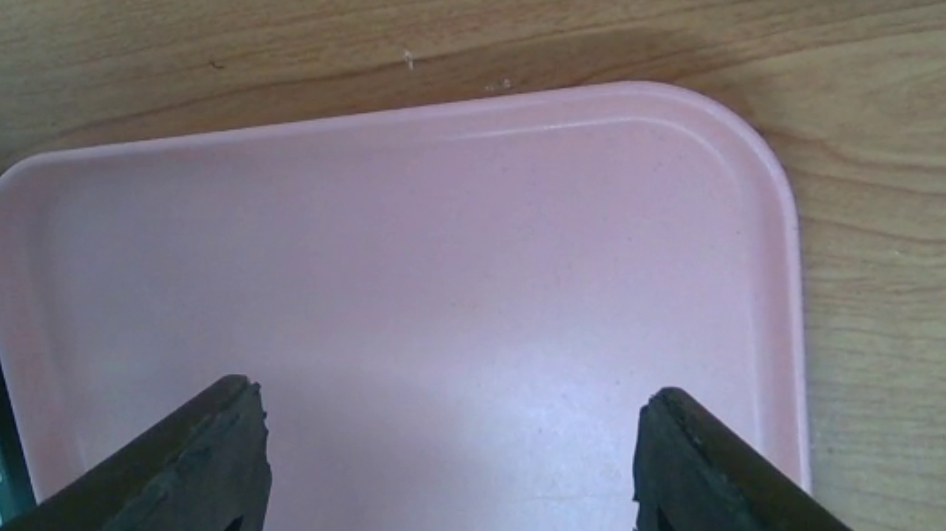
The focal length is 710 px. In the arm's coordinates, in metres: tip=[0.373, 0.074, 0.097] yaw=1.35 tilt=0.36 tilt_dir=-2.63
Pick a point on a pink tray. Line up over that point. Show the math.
Pink tray: pixel (458, 290)
Going straight down, the gripper lands at: (541, 248)
Gap right in the picture ~ -0.022 m
Gap up in the picture ~ -0.013 m
Picture right, in the arm's axes = (cos(yaw), sin(yaw)) = (cos(1.35), sin(1.35)) = (0.219, 0.976)
Picture up, in the arm's axes = (-sin(yaw), cos(yaw)) = (-0.976, 0.219)
Move = gap right * picture right + gap up * picture up = -0.022 * (0.219, 0.976) + (-0.013) * (-0.976, 0.219) = (0.008, -0.024) m
Goal = tip + move = (0.373, 0.074) + (0.008, -0.024) = (0.381, 0.050) m
Length of the move = sqrt(0.008**2 + (-0.024)**2) = 0.025 m
Lined up already (within 0.02 m)? 0.025 >= 0.02, so no
